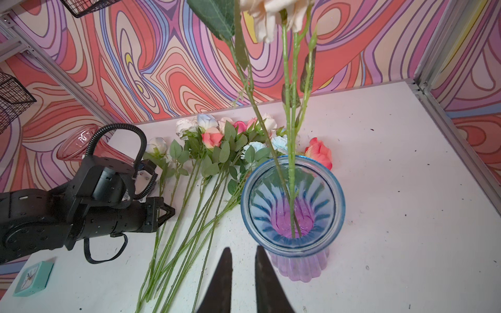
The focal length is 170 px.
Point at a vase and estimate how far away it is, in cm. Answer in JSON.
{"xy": [298, 254], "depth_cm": 14.9}
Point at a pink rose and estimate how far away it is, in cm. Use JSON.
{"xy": [317, 151], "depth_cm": 38.6}
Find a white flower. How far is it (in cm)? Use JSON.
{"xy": [279, 141], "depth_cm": 41.5}
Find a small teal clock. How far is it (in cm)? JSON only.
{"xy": [34, 279], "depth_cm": 44.5}
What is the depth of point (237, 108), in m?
0.681
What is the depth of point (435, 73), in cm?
47.5
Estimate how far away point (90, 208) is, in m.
0.276
